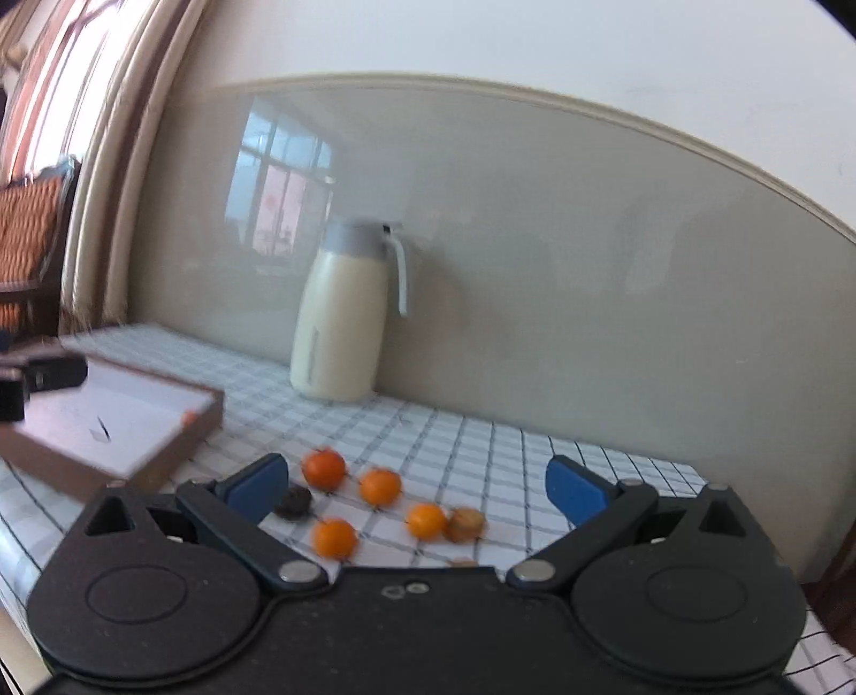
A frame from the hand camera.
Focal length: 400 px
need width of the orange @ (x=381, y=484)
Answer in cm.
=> 3.9
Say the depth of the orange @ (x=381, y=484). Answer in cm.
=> 35.2
